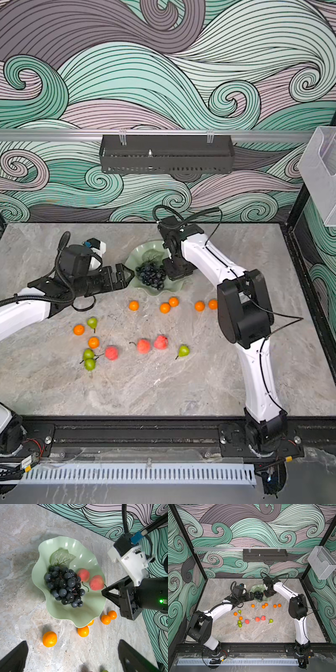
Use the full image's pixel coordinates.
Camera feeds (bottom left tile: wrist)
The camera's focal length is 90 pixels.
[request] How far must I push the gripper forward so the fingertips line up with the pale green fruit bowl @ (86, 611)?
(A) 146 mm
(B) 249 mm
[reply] A
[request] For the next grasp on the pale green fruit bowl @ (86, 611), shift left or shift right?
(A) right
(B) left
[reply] A
